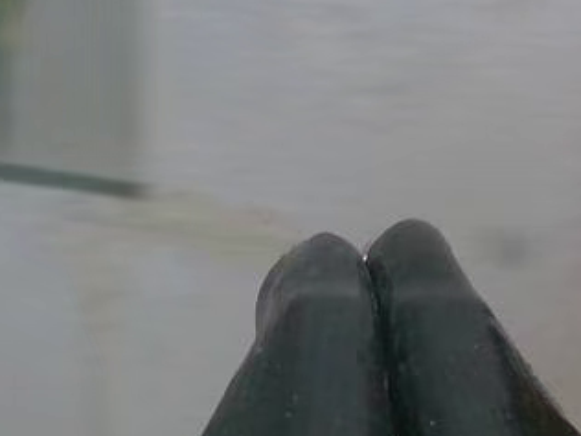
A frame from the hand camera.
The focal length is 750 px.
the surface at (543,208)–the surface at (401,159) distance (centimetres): 7
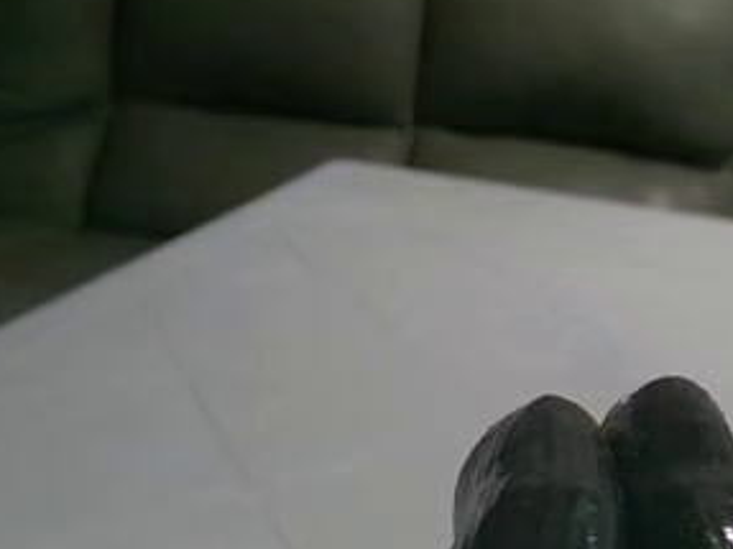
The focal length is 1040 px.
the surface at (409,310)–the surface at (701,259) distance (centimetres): 33
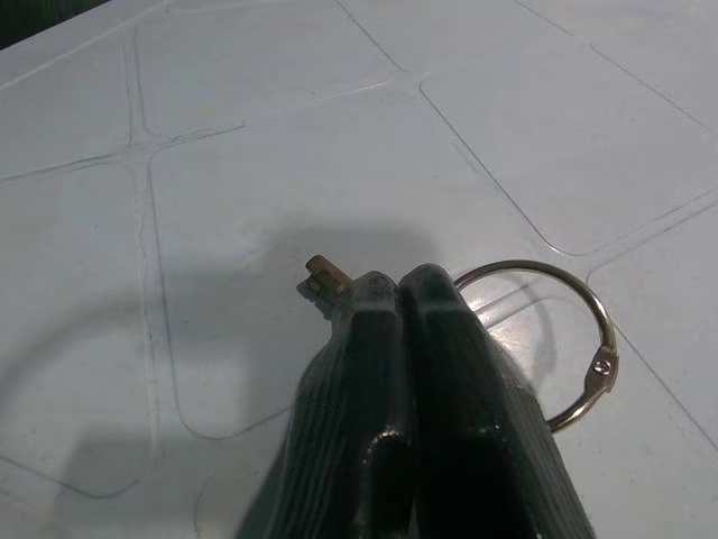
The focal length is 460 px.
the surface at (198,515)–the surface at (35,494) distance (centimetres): 3
